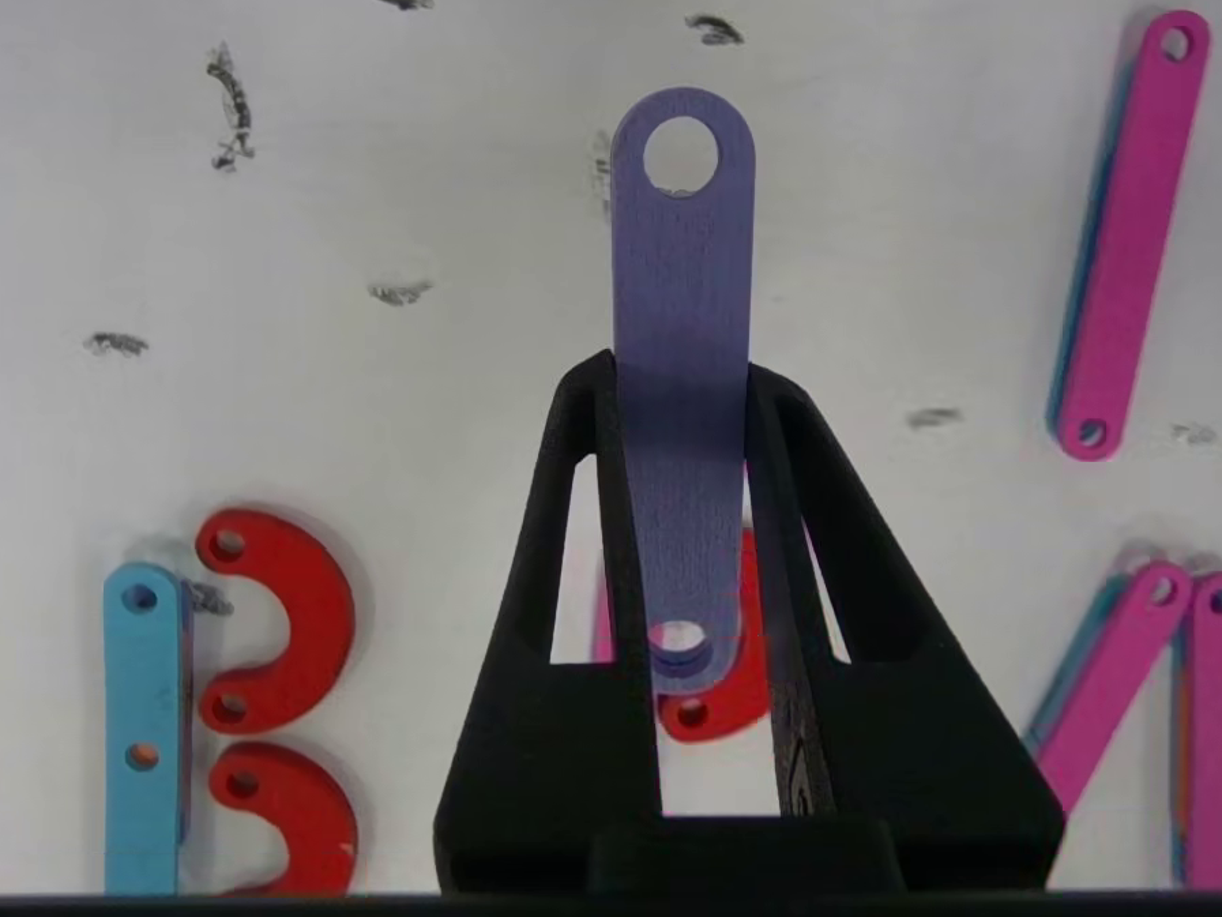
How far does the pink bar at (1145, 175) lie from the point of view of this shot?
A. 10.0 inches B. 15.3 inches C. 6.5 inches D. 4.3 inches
A
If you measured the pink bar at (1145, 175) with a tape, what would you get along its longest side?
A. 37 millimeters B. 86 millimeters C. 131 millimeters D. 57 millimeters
C
